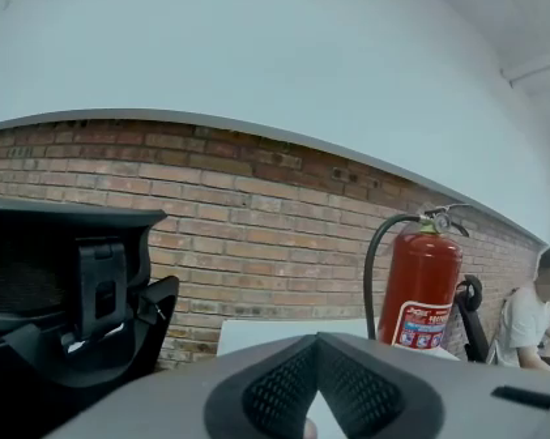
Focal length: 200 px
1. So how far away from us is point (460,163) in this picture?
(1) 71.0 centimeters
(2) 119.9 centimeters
1
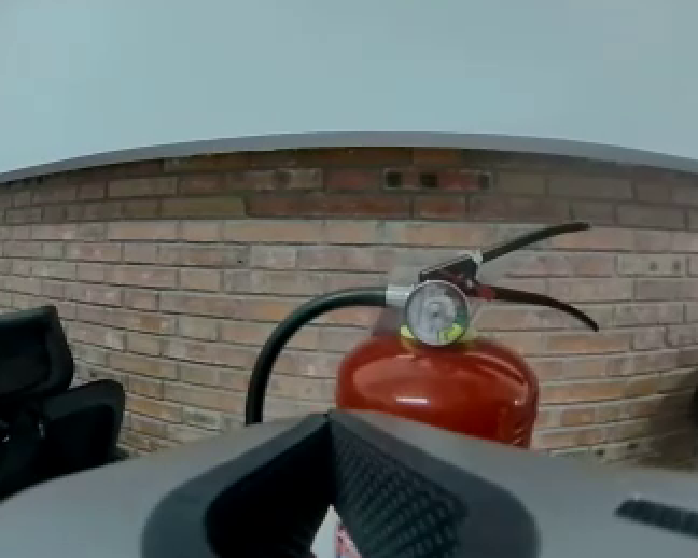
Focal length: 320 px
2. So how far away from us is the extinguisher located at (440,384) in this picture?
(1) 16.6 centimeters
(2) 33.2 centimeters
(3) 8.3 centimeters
1
